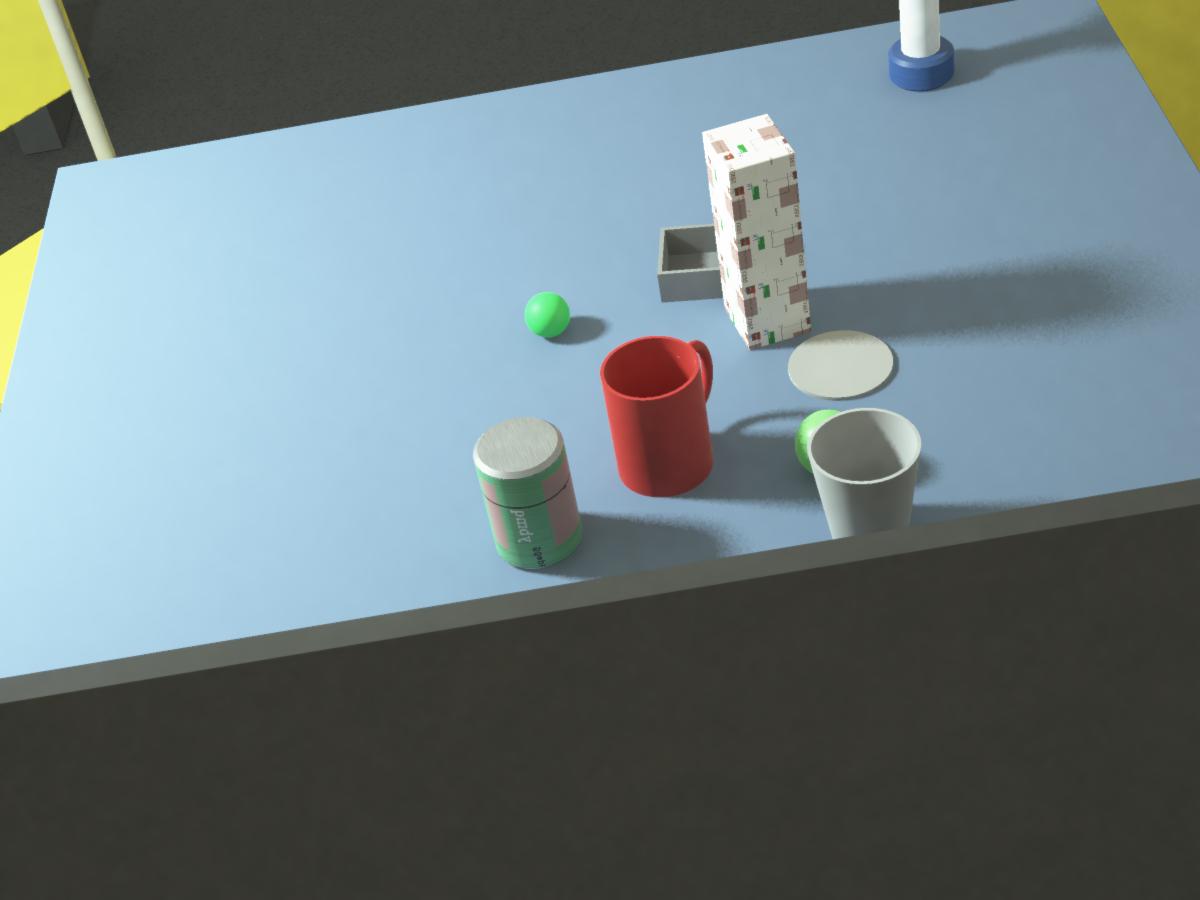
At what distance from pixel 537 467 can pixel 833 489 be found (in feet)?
0.766

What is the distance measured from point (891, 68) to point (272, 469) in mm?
808

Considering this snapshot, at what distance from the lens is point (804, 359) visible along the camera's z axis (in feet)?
5.591

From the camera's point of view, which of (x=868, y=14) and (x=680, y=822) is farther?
(x=868, y=14)

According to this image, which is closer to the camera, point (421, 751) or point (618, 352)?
point (421, 751)

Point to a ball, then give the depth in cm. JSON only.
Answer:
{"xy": [547, 314], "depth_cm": 175.9}

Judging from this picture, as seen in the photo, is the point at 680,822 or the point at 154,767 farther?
the point at 680,822

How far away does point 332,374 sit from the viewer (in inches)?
70.71

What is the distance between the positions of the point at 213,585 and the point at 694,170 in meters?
0.694

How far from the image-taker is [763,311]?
5.599 feet

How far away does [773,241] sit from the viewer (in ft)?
5.448

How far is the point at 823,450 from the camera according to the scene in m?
1.507

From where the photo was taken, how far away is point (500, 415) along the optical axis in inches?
67.49

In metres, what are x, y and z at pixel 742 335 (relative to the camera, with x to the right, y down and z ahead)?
(0.132, -0.106, 1.741)

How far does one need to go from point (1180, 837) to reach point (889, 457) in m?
0.397

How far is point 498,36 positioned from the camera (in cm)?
397.9

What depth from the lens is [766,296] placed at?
1.697 meters

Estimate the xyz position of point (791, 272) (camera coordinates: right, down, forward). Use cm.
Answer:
(17.2, -15.9, 168.8)

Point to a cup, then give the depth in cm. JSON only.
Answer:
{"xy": [865, 458], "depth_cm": 152.9}
